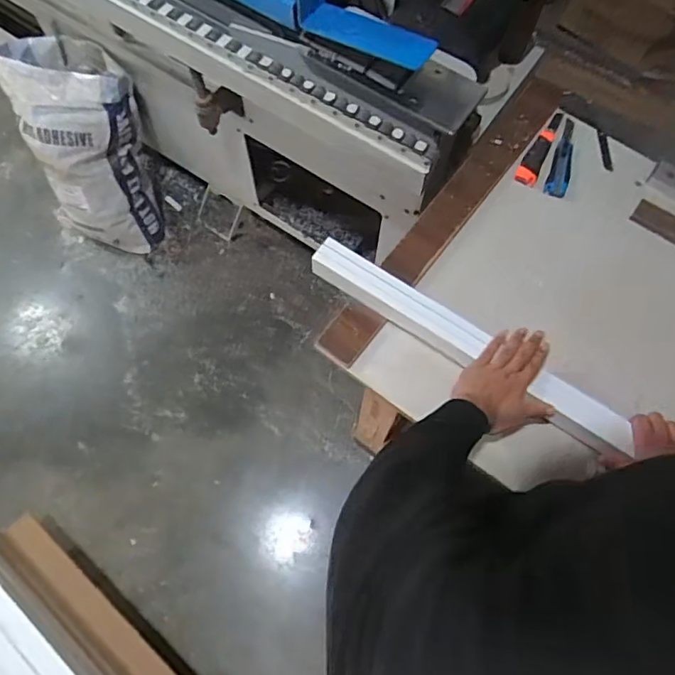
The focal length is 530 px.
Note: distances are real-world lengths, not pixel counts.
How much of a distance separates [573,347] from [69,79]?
4.445 feet

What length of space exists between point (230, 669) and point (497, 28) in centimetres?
169.8

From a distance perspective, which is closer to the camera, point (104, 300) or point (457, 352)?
point (457, 352)

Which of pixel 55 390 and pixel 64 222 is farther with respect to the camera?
pixel 64 222

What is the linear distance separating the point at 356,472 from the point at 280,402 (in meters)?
0.31

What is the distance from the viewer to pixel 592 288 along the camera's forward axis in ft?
2.94

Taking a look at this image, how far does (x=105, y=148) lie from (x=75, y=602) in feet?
3.87

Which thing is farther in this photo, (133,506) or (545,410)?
(133,506)

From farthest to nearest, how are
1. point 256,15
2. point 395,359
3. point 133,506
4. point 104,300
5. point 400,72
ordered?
point 104,300 > point 133,506 > point 256,15 > point 400,72 > point 395,359

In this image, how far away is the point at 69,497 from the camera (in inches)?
58.25

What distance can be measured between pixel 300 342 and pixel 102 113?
33.27 inches

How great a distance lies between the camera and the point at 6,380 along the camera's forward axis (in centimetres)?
162.1

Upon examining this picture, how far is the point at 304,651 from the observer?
1.40 metres

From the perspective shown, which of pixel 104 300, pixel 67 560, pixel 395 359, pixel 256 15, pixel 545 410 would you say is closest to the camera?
pixel 545 410

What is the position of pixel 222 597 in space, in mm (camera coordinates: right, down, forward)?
(-313, 709, 1456)

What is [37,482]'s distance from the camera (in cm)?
147.8

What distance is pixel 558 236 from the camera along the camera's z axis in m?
0.94

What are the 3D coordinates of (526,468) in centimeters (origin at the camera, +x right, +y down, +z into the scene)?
(28.6, 19.8, 80.5)

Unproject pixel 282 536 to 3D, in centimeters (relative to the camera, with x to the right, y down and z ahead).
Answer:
(-15.7, 56.8, 152.4)

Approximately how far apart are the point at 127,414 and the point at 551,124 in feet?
4.47

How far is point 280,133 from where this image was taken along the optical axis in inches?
46.91

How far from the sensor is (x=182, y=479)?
5.066 ft

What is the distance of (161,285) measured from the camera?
5.795 feet
